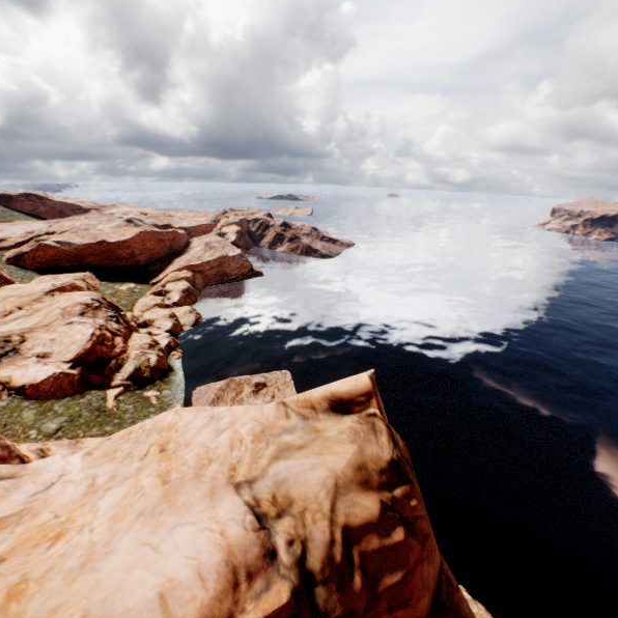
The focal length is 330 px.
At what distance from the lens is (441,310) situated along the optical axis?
72.4 meters

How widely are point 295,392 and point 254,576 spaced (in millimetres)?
35272

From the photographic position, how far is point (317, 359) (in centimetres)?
5257

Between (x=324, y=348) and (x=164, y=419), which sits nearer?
(x=164, y=419)

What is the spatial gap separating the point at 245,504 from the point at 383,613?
474 centimetres

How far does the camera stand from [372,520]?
10.3m

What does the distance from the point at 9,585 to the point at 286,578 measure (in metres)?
5.76

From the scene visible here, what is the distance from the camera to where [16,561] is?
7106 mm

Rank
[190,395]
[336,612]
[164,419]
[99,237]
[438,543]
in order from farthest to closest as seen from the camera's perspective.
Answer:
[99,237] → [190,395] → [438,543] → [164,419] → [336,612]

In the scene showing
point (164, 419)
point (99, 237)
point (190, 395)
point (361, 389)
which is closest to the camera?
point (164, 419)

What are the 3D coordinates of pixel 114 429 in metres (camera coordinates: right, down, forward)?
(-20.46, 12.74, 34.56)

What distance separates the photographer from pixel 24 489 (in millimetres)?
9170

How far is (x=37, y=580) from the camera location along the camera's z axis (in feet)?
22.3

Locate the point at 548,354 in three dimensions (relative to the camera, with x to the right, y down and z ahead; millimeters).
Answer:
(40456, 7741, 57014)

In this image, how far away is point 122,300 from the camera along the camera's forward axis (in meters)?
64.3

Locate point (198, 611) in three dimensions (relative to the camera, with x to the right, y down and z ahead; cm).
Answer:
(-233, 637, 697)

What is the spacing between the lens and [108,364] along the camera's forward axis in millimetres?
41978

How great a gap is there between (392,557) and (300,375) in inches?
1524

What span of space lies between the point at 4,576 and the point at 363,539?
27.9 feet

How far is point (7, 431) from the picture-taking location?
101ft

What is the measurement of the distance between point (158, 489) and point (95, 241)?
79.9m

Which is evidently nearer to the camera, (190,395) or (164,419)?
(164,419)

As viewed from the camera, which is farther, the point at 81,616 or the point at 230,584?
the point at 230,584
